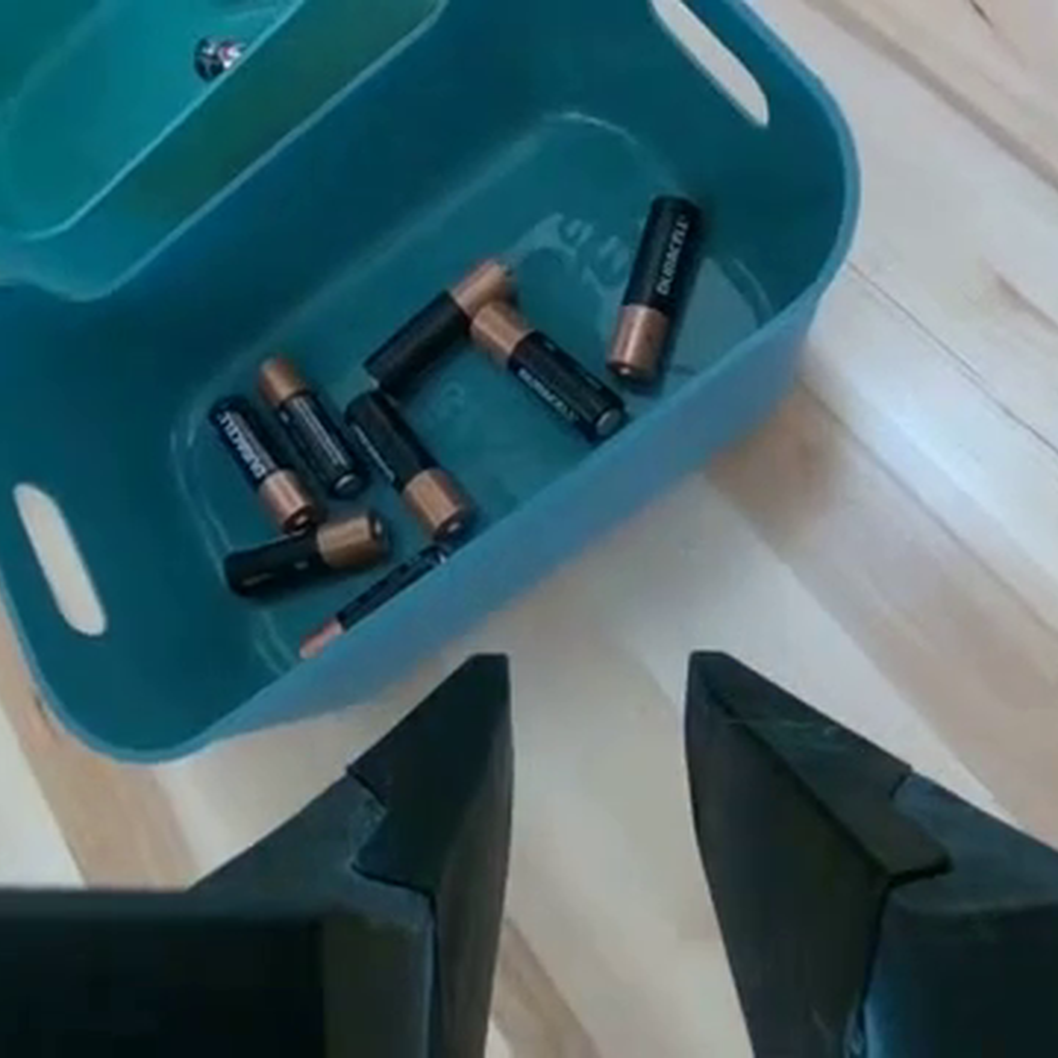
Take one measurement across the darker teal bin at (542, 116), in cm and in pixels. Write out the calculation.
Actual size ≈ 20.6 cm
Opposite edges: (4, 596), (824, 94)
Apparent size = √((824 − 4)² + (596 − 94)²) = 961 px
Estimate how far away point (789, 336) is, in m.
0.18
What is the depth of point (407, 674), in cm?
26.7
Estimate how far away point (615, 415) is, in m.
0.25
